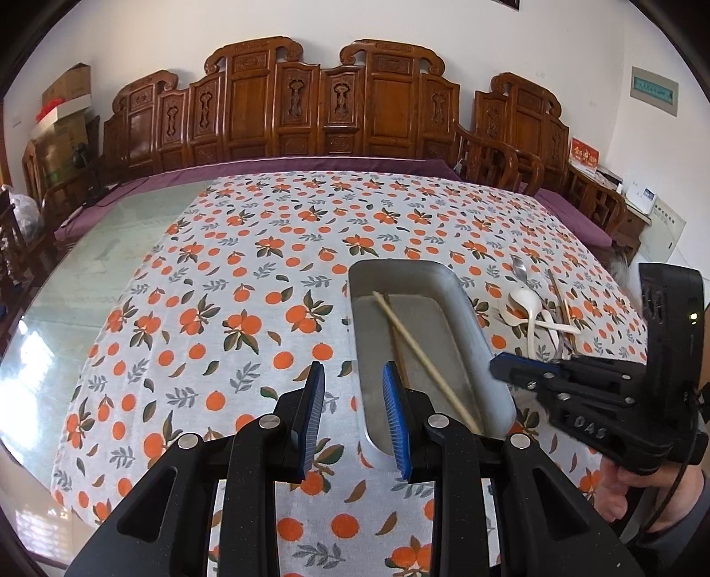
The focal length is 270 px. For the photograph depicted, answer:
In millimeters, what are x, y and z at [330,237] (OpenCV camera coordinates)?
(-38, -104, 429)

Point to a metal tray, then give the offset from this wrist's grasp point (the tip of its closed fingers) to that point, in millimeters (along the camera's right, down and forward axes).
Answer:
[484,355], offset (122, 16, 102)

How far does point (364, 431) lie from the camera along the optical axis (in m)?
0.167

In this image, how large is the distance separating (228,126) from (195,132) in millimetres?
199

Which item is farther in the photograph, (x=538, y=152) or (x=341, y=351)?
(x=538, y=152)

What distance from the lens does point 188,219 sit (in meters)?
0.469

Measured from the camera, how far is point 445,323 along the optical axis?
0.310 meters

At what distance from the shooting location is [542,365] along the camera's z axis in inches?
6.21

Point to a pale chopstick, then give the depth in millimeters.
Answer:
[419, 352], 277 millimeters

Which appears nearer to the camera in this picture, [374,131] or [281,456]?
[281,456]

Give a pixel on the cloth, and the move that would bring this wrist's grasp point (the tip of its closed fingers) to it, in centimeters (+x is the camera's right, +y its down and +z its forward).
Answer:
[248, 284], offset (-14.0, -5.8, 21.0)

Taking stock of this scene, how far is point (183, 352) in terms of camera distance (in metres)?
0.257

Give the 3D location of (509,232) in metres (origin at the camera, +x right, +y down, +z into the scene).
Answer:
(0.333, -0.149, 0.506)

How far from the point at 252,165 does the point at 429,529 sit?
50.72 inches

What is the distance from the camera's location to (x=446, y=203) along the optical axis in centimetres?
57.0

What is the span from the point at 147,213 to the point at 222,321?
477mm

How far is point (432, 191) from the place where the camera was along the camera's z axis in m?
0.620

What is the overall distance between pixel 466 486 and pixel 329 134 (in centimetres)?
138.8

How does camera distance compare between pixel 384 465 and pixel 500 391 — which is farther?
pixel 500 391

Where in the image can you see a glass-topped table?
(89,266)

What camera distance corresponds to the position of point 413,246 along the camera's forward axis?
426 millimetres
